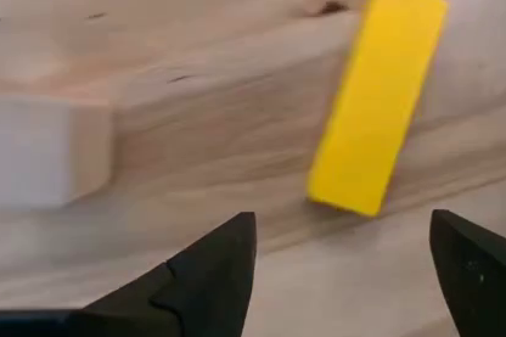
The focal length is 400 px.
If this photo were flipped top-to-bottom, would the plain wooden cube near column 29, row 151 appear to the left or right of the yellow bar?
left

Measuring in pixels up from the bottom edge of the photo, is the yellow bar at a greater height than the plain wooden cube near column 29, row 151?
yes

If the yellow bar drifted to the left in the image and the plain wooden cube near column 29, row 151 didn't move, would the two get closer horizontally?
yes

